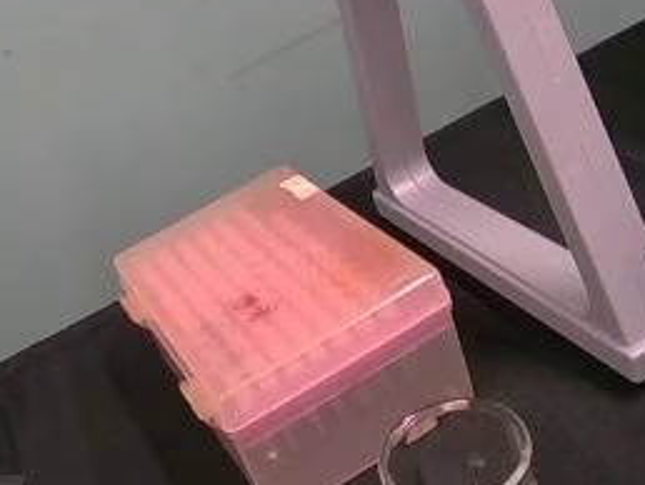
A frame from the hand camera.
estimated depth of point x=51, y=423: 37.4 cm.
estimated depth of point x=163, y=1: 67.1 cm.
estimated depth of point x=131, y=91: 68.6 cm.
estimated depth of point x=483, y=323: 34.3 cm.
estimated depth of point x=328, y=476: 29.9 cm.
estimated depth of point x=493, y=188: 40.0 cm.
